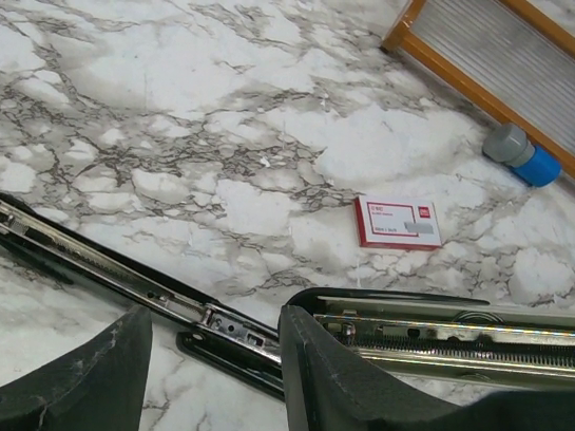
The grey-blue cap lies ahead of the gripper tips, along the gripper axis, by 24.8 centimeters.
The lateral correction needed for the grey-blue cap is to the right.
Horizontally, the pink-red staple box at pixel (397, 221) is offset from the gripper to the right.
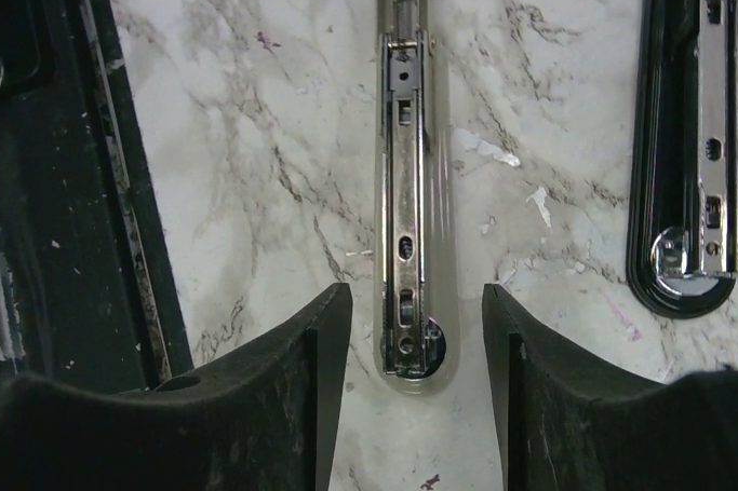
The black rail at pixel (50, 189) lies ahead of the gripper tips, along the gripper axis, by 8.9 centimeters.
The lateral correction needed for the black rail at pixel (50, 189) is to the left.
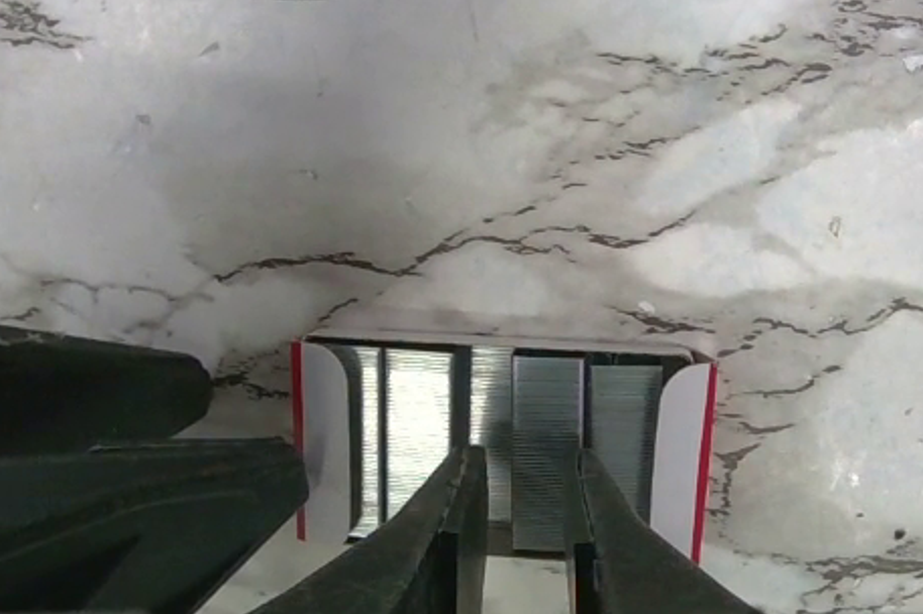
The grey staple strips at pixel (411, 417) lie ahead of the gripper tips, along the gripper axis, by 1.0 centimeters.
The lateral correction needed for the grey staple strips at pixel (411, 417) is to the left.
